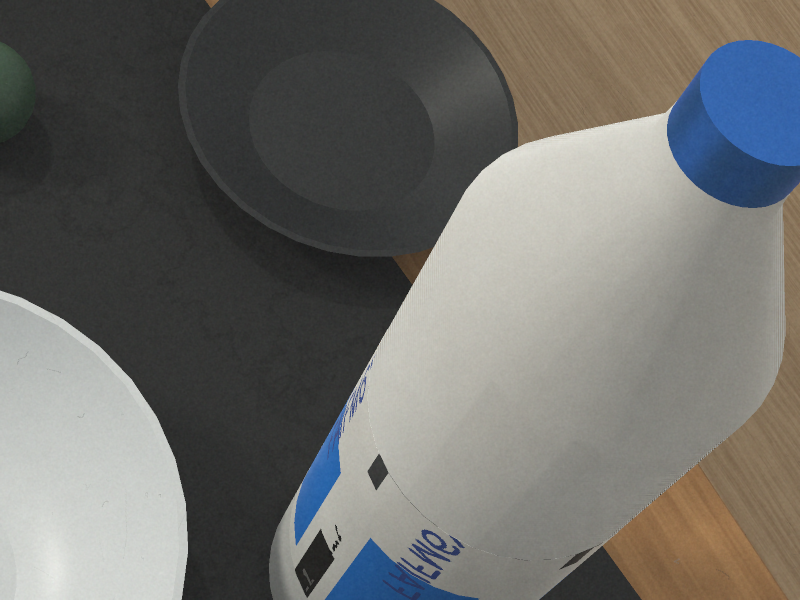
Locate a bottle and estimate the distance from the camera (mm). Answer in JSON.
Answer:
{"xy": [562, 351], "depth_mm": 329}

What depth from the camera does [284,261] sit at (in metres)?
0.610

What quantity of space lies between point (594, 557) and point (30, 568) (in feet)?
0.707

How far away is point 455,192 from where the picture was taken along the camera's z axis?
0.632 meters

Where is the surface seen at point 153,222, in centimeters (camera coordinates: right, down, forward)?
(-10.0, -3.1, 60.3)

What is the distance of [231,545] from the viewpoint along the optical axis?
1.801 feet

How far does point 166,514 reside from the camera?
0.498 meters

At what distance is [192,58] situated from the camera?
619mm

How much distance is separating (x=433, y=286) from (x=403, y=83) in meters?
0.318

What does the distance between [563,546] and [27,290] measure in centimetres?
26.7

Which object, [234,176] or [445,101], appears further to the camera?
[445,101]

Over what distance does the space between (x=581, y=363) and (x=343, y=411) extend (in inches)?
5.62

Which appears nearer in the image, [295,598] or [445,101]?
[295,598]

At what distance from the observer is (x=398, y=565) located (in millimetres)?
436

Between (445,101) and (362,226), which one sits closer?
(362,226)

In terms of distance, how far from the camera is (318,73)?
0.654 metres

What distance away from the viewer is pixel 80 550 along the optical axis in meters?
0.520

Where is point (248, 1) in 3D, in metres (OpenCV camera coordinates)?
(-0.065, -0.129, 0.643)
